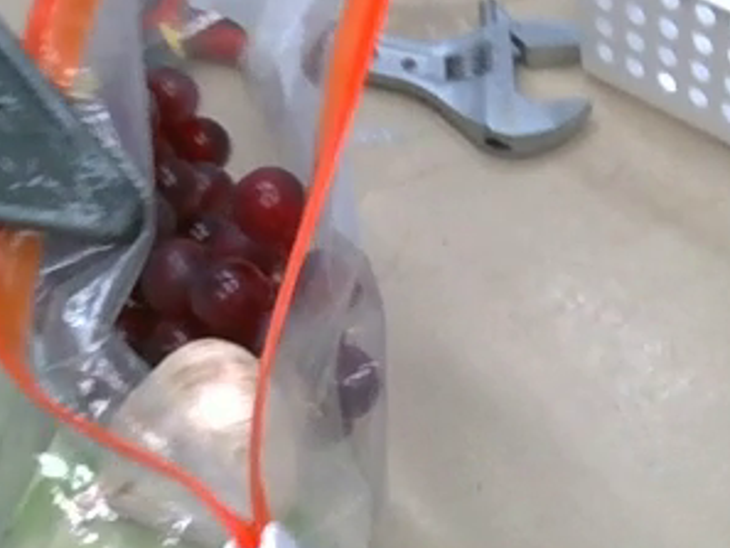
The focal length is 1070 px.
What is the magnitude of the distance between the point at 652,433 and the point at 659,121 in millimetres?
143

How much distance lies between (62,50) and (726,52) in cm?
26.4

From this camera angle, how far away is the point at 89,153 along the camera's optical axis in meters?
0.211

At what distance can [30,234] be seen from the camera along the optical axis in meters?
0.212

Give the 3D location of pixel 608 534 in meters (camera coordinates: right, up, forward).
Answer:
(0.083, -0.090, 0.365)

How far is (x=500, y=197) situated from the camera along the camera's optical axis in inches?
17.70

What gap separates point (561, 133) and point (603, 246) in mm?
54

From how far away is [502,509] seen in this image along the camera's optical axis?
37.7cm

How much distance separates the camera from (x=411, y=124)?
0.479 m

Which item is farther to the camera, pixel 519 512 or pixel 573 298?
pixel 573 298

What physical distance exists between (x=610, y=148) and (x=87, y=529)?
29.4 centimetres

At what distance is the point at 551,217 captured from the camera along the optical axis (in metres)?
0.440

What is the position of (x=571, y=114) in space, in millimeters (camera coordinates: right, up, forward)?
(85, 66, 448)

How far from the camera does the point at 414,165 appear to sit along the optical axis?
466 millimetres

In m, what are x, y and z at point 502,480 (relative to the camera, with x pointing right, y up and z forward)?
(0.049, -0.074, 0.382)

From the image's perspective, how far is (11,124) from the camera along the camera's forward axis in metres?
0.209

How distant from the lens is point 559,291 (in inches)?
16.57

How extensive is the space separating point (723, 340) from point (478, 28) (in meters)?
0.181

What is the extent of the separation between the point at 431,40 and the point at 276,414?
0.325 meters
